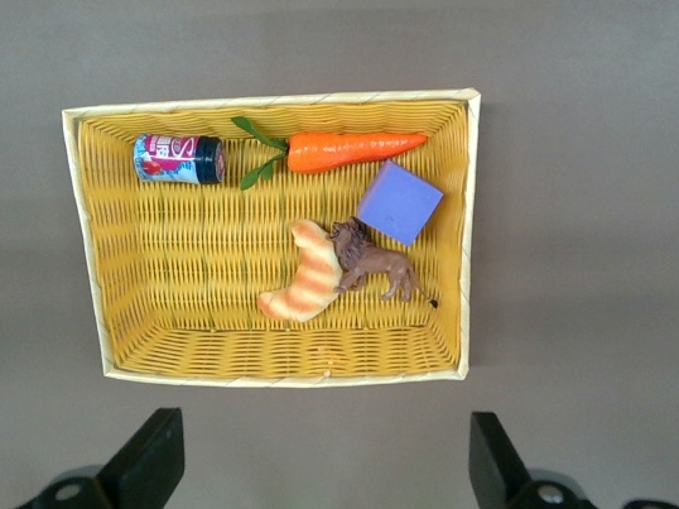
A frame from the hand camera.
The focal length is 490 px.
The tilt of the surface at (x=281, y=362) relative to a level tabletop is 62°.
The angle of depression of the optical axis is 75°.
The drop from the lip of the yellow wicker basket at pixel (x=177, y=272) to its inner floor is 6 centimeters.
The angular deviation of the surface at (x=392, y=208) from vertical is 89°.
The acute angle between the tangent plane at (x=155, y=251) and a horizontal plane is 1°.
